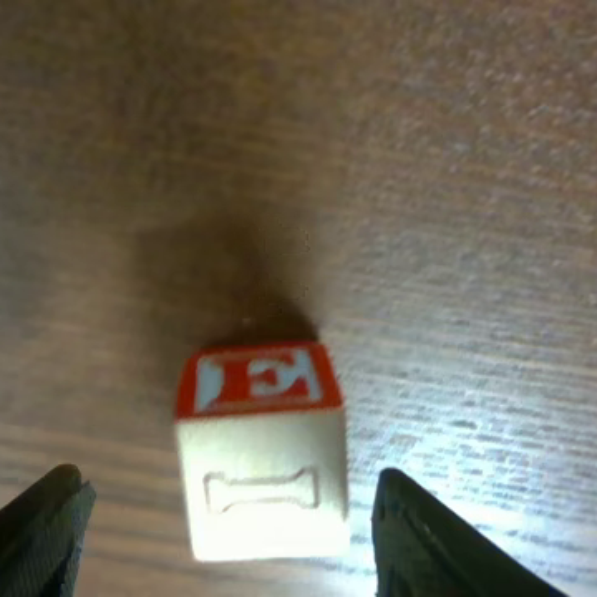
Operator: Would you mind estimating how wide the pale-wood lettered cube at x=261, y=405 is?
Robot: About 2.9 cm.
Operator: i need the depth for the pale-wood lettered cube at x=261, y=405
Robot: About 9.3 cm.
